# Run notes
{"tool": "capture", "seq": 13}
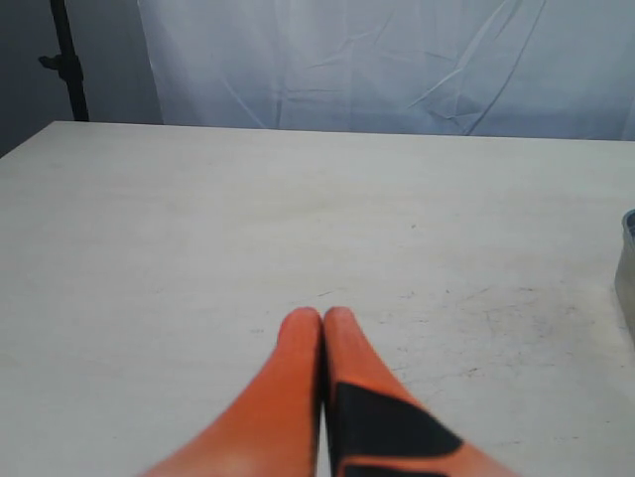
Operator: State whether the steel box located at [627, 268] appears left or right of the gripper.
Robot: To line up with the steel box located at [627, 268], the gripper must shift right.
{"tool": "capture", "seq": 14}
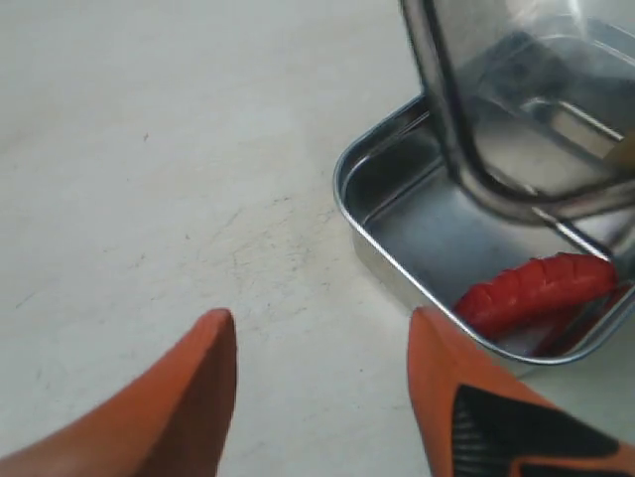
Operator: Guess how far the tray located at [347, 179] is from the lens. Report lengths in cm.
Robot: As far as I can tell, the tray located at [347, 179] is 26.9 cm from the camera.
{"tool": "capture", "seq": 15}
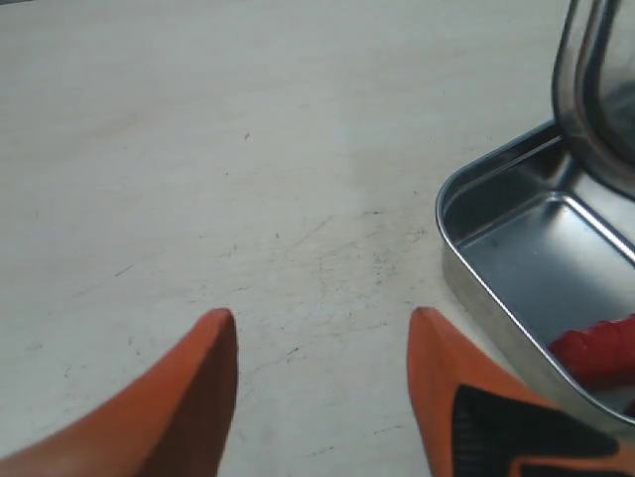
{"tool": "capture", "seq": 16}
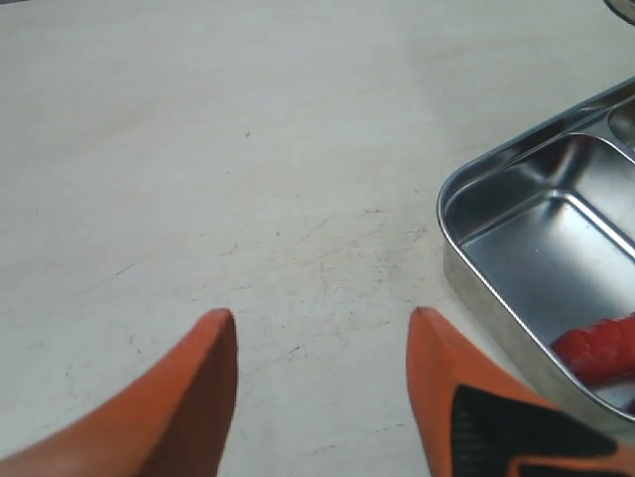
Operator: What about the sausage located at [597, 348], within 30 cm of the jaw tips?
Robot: yes
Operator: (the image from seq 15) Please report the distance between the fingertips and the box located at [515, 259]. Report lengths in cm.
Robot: The distance separating the box located at [515, 259] from the fingertips is 22.1 cm.
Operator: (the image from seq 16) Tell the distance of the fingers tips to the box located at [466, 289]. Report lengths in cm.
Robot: The box located at [466, 289] lies roughly 16.7 cm from the fingertips.
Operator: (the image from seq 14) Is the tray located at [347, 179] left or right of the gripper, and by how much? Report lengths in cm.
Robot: The side-to-side move that centers the gripper on the tray located at [347, 179] is 1.6 cm right.
